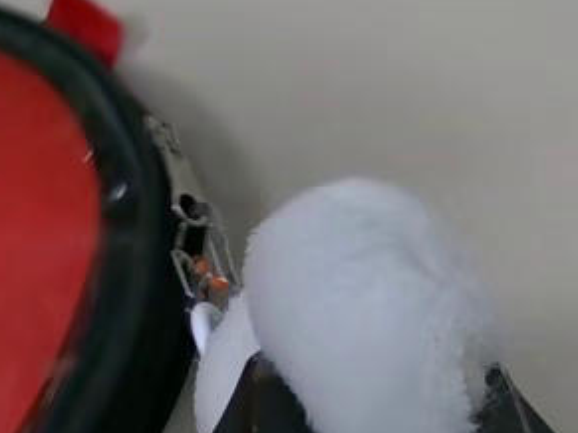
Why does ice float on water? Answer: Ice is less dense than liquid water.
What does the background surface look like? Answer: It is a plain, pale grey or off-white surface.
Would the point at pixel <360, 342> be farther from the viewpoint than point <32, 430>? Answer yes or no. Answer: no
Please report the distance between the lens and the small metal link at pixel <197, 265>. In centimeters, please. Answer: 16.8cm
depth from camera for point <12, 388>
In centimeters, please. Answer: 15.8cm
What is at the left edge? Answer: It is a rounded red object with a thick black rim.
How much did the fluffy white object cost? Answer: I can't tell from the photo.
